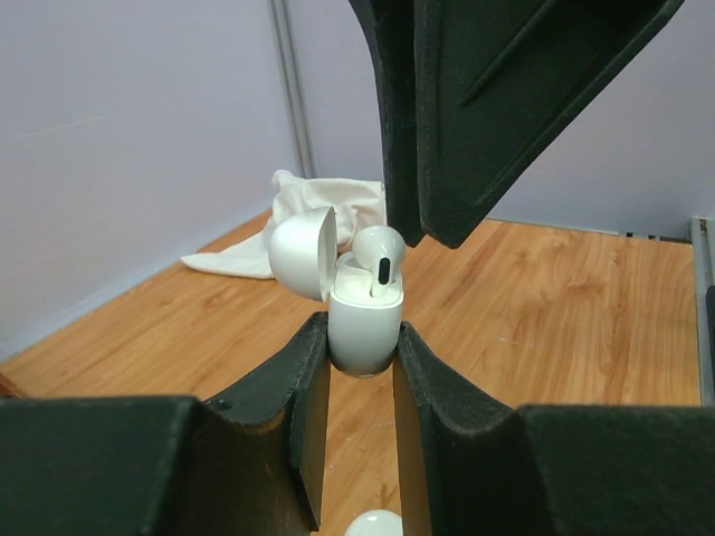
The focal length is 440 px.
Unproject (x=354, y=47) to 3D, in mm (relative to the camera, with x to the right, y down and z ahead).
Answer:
(-18, -415, 802)

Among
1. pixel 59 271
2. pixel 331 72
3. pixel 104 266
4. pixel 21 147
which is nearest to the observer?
pixel 21 147

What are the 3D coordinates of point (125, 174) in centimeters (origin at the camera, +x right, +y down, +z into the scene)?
(-35.8, -14.6, 64.9)

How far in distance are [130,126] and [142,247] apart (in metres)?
0.184

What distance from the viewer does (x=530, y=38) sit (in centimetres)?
10.6

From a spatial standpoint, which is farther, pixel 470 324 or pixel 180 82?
pixel 180 82

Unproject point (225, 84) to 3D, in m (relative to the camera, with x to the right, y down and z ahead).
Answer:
(-0.247, -0.333, 0.769)

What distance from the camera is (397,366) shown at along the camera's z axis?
120 millimetres

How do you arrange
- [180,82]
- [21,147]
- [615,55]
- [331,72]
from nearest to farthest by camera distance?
[615,55] < [21,147] < [180,82] < [331,72]

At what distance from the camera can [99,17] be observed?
0.576 m

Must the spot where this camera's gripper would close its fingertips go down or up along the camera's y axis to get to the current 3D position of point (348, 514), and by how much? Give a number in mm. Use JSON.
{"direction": "down", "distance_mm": 161}

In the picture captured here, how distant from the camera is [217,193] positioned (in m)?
0.804

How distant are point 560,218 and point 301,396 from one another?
0.779 m

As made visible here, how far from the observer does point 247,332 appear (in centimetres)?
53.1

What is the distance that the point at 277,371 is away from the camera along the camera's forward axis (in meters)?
0.094

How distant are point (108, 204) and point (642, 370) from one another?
706 millimetres

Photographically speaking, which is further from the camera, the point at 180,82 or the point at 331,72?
the point at 331,72

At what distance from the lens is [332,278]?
124 millimetres

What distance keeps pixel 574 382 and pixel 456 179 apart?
36.5cm

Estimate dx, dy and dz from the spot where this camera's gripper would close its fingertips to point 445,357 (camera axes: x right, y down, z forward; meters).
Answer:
(0.085, 0.071, 0.305)

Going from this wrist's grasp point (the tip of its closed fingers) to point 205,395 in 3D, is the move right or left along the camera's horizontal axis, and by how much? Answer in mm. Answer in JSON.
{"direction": "left", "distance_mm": 162}

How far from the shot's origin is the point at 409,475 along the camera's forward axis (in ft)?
0.292

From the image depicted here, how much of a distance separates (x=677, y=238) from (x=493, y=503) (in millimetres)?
800

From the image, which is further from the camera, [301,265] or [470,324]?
[470,324]

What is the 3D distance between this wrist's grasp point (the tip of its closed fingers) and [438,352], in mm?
331

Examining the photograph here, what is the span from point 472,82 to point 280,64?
87.1 centimetres

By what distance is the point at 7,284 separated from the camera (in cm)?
54.7
